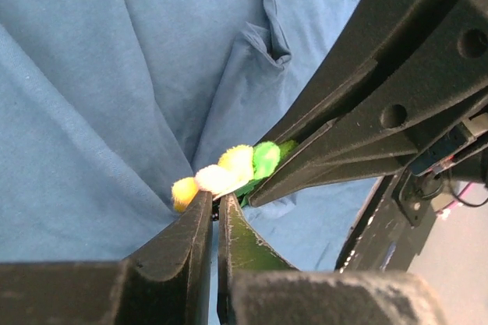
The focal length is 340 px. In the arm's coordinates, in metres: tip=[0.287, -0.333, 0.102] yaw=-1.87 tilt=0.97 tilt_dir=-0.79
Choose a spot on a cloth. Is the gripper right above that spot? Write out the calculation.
Cloth: at (98, 65)
Spot straight below the gripper: (148, 176)
Offset right in the image ≈ -0.031 m
Offset up in the image ≈ 0.067 m
Image right, in the arm's axes = (cos(yaw), sin(yaw)) = (cos(-1.87), sin(-1.87)) = (-0.295, -0.956)
Image up, in the arm's axes = (-sin(yaw), cos(yaw)) = (0.956, -0.295)
Move = offset right × image right + offset up × image up = -0.031 × (-0.295, -0.956) + 0.067 × (0.956, -0.295) = (0.073, 0.010) m
Goal = tip + move = (0.287, -0.333) + (0.073, 0.010) = (0.360, -0.323) m
Length of the move = √(0.073² + 0.010²) = 0.074 m
Lined up (within 0.02 m)? 0.074 ≥ 0.02, so no
